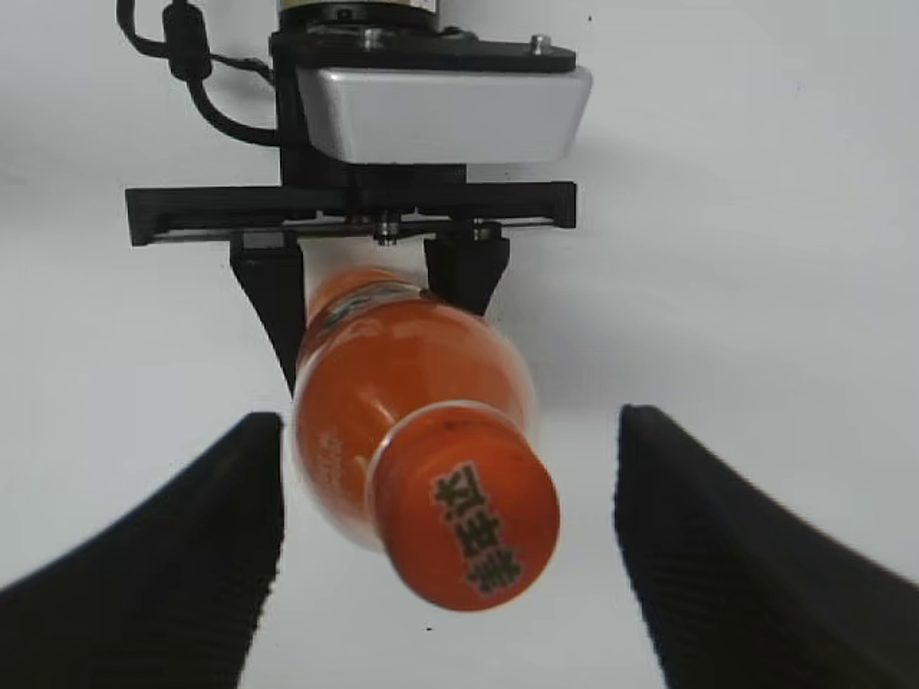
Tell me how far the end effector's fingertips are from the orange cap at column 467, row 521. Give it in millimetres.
Distance is 14 mm.
